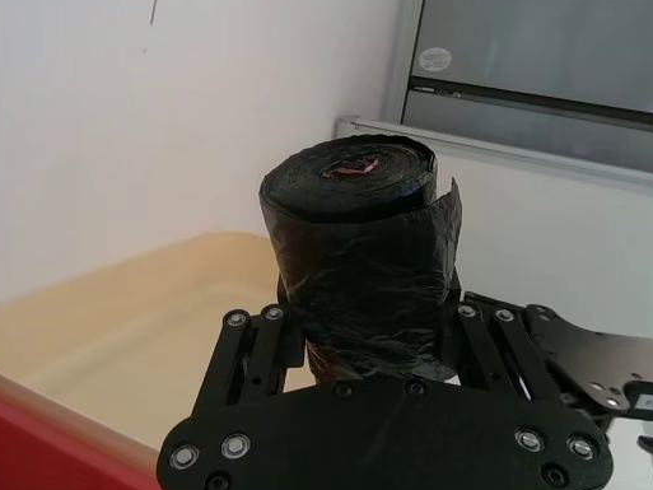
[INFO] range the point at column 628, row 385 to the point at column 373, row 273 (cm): 18
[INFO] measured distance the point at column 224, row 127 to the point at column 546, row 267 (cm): 52
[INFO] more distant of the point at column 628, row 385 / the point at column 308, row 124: point at column 308, row 124
